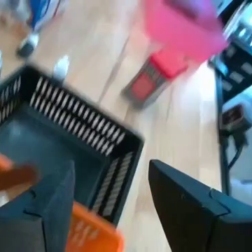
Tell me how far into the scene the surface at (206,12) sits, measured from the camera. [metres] 0.706
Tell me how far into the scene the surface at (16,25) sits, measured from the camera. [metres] 0.301
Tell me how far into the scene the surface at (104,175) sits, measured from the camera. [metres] 0.259
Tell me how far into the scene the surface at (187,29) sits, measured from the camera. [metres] 0.502
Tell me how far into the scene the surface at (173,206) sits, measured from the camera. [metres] 0.084
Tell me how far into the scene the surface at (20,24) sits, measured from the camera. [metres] 0.300
